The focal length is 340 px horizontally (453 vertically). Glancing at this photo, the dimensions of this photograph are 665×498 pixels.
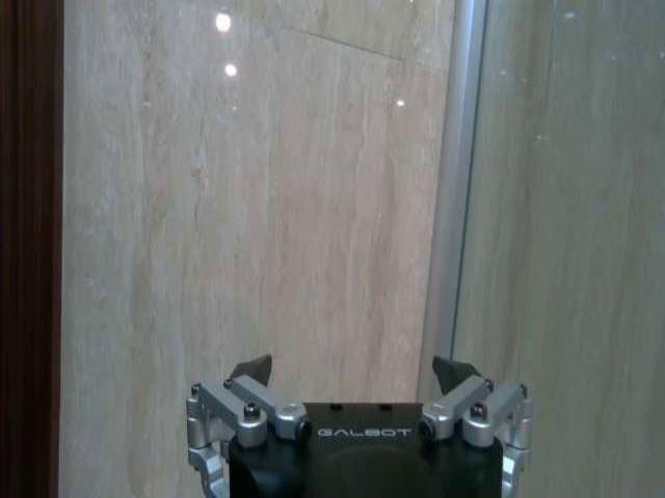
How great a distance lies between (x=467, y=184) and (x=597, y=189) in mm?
179

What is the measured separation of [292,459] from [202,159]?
38.5 centimetres

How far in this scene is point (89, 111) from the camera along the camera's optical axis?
0.397 metres

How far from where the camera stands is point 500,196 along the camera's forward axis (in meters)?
0.514

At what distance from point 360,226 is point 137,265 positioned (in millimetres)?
299

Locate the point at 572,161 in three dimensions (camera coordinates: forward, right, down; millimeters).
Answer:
(416, 293, -89)

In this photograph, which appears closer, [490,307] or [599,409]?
[599,409]

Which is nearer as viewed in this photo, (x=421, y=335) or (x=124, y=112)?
(x=124, y=112)

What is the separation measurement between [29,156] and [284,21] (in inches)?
12.57

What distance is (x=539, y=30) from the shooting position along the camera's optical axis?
1.560 ft

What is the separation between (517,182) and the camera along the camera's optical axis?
19.55 inches

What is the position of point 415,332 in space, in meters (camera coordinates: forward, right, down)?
(0.539, 0.126, 0.092)

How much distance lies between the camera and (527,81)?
1.598ft

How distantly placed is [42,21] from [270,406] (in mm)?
446

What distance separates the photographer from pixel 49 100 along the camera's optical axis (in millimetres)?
372

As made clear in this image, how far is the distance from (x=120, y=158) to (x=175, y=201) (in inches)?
2.86

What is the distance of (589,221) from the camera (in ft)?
1.281

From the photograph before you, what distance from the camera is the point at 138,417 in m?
0.445

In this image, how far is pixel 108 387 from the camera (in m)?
0.432

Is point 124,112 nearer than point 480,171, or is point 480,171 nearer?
point 124,112

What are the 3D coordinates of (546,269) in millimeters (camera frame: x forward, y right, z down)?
(443, 277, 13)
